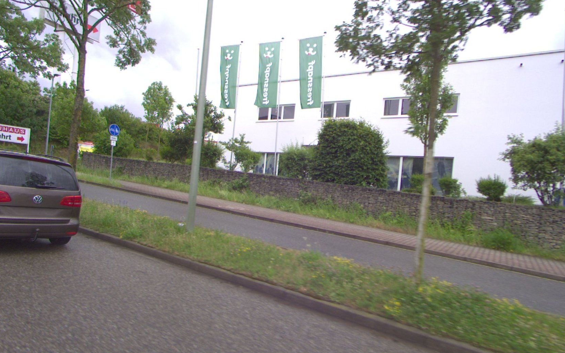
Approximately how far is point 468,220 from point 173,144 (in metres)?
18.2

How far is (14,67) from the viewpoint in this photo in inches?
693

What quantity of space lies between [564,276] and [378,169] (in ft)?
28.4

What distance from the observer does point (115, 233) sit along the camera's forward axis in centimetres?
763

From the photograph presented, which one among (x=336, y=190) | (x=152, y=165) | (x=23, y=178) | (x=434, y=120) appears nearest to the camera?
(x=434, y=120)

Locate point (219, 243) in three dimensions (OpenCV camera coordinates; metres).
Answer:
(-1.29, 1.33, 6.92)

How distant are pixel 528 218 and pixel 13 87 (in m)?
55.5

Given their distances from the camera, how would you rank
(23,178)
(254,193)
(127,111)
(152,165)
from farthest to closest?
(127,111) > (152,165) > (254,193) > (23,178)

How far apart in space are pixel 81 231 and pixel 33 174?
4.22 ft

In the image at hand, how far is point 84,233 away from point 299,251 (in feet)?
12.4

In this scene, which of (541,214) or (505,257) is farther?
(541,214)

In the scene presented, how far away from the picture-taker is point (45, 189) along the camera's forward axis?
5793 mm

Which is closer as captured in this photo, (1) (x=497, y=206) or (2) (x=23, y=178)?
(2) (x=23, y=178)

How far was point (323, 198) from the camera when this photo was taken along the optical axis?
15395 mm

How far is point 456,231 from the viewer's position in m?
11.7

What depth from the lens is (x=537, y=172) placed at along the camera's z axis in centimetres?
1183

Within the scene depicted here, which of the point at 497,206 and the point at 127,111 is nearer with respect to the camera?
the point at 497,206

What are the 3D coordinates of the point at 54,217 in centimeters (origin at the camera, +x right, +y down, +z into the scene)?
(-348, 61, 525)

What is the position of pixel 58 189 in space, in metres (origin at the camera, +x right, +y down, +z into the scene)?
(-3.86, 0.22, 5.94)

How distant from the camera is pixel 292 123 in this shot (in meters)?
27.9

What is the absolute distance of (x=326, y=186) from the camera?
15386mm

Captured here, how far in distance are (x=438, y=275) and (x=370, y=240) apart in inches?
127

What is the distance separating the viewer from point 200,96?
7741mm
